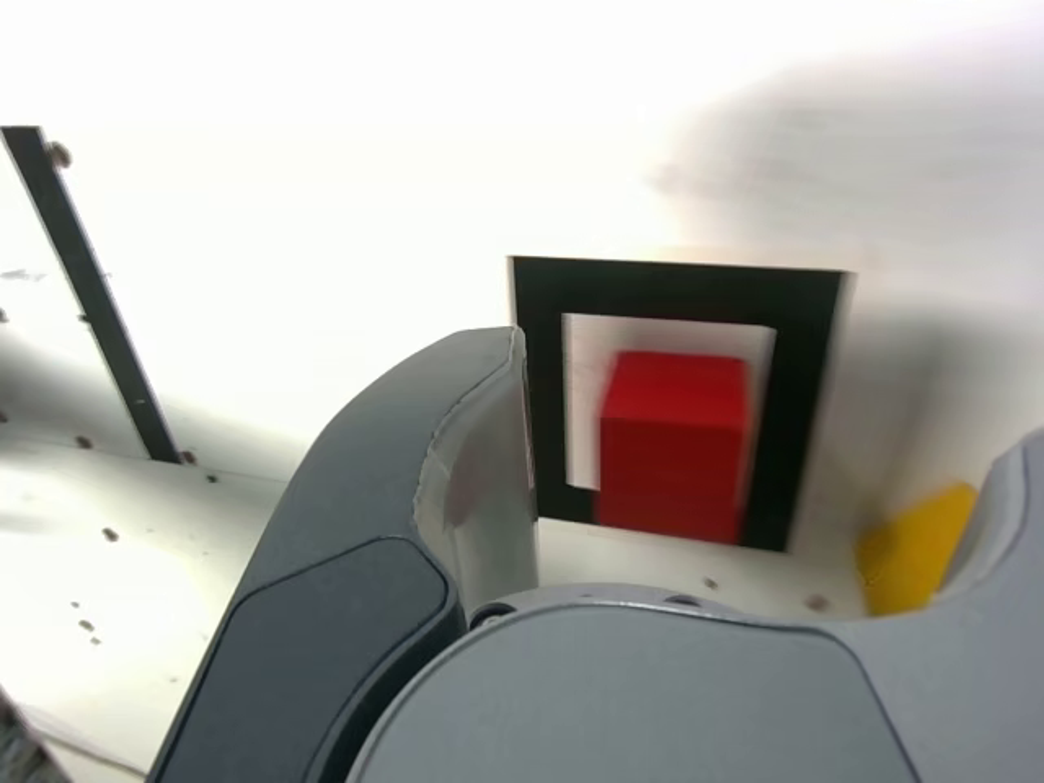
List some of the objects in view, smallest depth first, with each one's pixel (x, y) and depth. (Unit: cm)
red block: [674, 428], 16.7 cm
yellow block: [902, 561], 19.7 cm

